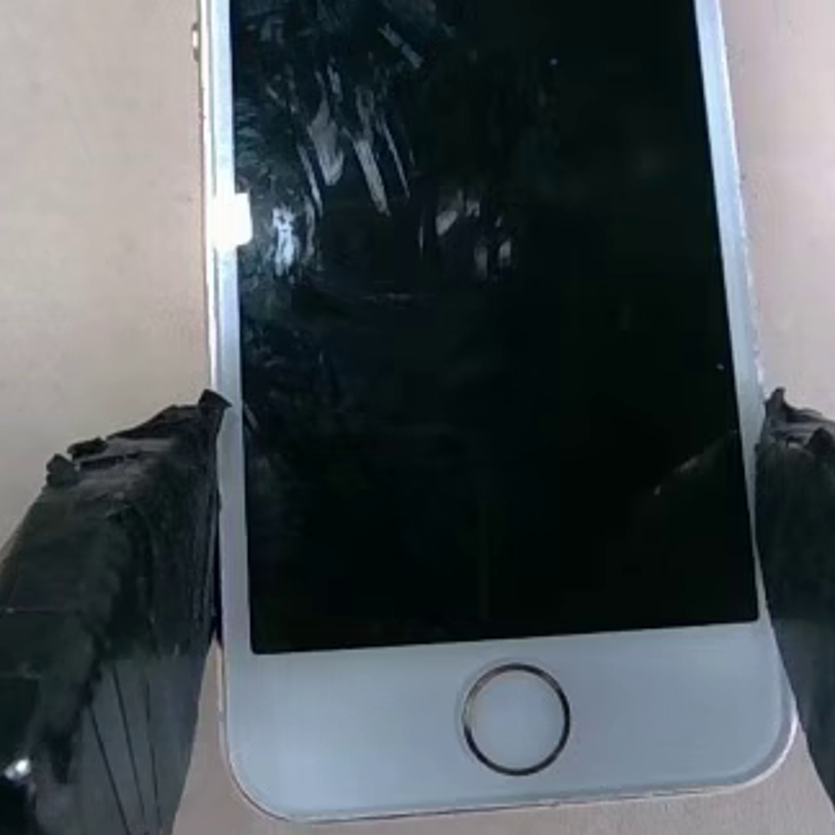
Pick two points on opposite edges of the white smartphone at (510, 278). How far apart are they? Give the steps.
Actual size ≈ 5.4 cm
Endpoints: (210, 289), (746, 270)
Size in the image = √((746 - 210)² + (289 - 270)²) = 536 px
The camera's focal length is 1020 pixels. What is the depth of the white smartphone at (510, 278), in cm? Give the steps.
Distance = focal length × actual size / size in the image = 1020 × 5.4 / 536 = 10.3 cm
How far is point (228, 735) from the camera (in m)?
0.095
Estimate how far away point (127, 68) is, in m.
0.117
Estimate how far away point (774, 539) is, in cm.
9.6
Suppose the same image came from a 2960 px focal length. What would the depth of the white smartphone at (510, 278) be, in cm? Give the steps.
Distance = focal length × actual size / size in the image = 2960 × 5.4 / 536 = 29.8 cm
